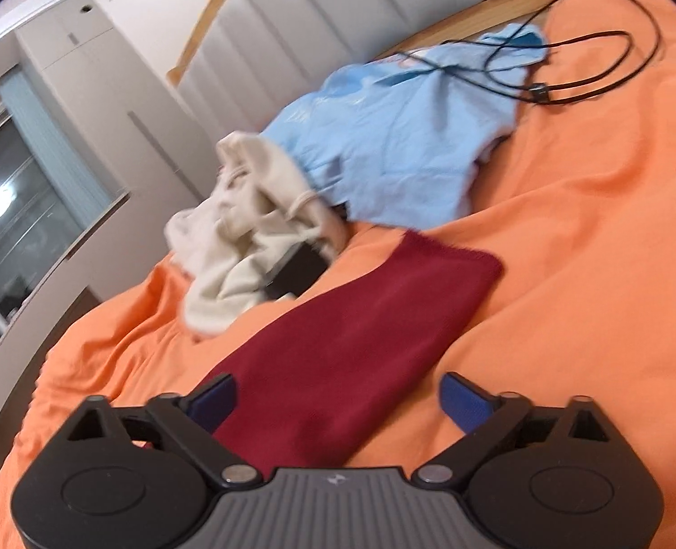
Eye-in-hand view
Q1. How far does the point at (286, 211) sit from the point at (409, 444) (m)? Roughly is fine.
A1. 0.29

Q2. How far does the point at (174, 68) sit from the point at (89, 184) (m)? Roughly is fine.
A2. 1.05

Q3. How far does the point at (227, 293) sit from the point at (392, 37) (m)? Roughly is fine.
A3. 0.60

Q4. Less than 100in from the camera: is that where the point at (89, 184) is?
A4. Yes.

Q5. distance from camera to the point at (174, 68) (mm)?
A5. 1087

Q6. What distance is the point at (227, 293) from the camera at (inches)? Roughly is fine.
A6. 14

